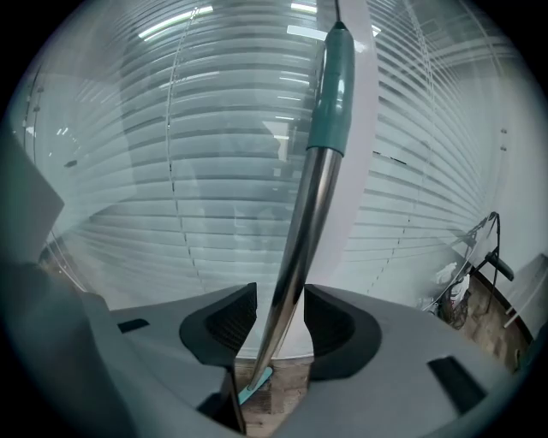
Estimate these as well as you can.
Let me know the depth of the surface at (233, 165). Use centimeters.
11.8 centimeters
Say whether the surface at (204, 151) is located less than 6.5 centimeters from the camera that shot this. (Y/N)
N
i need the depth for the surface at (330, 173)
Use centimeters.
6.9 centimeters
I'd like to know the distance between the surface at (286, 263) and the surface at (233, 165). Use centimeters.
10.3 centimeters
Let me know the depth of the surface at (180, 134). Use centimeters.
9.8 centimeters
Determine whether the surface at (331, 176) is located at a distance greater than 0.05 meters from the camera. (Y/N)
Y
